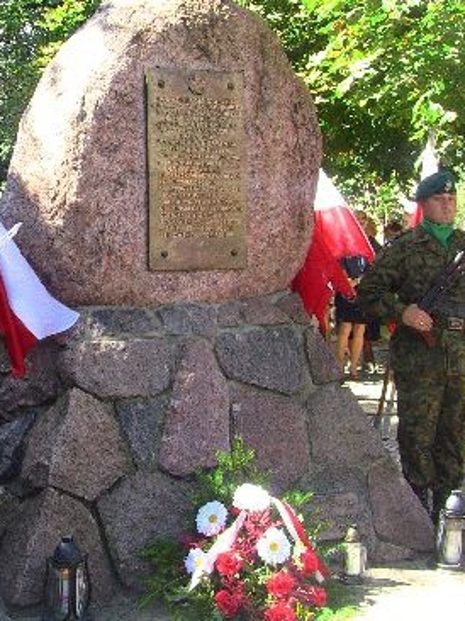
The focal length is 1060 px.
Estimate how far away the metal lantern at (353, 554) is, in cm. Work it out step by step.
Endpoints: (354, 524), (355, 584)
Real size ≈ 27.7 cm
Size in pixels = sqrt((355 - 354)^2 + (584 - 524)^2) = 60 px
Depth = focal length * real size / size in pixels = 1060 * 27.7 / 60 = 489.4 cm
